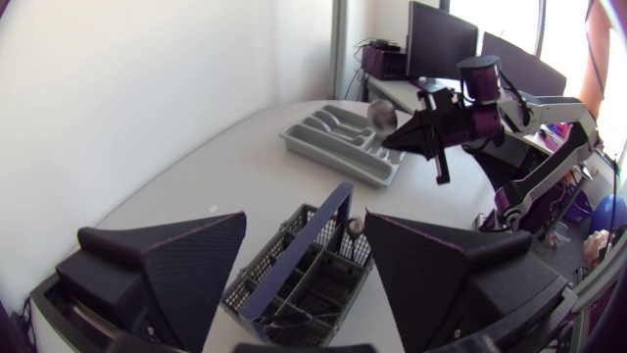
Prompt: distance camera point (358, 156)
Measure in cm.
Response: 64.1 centimeters.

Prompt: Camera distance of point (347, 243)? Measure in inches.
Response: 14.6 inches.

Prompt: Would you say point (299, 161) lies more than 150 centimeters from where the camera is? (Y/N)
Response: N.

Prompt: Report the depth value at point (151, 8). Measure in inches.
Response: 15.5 inches.

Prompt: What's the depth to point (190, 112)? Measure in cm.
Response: 66.5 centimeters.

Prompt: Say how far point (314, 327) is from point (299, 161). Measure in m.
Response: 0.480 meters.

